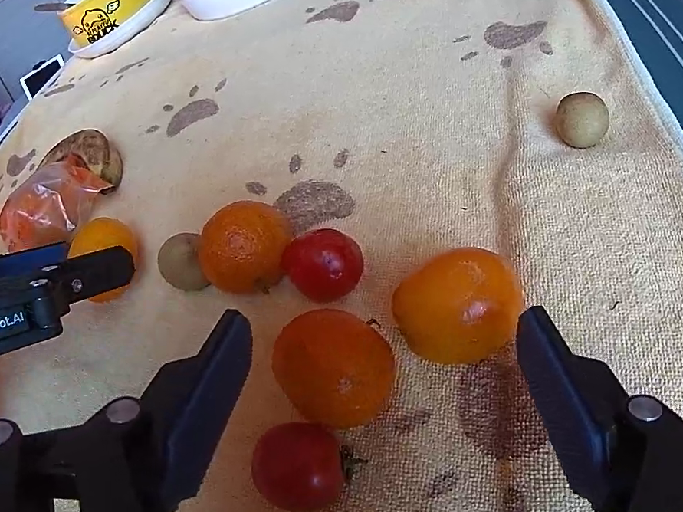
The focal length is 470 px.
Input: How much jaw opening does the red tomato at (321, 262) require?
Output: 2.9 cm
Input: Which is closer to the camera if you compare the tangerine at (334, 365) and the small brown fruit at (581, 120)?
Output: The tangerine
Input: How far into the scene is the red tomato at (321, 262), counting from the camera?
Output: 17.1 cm
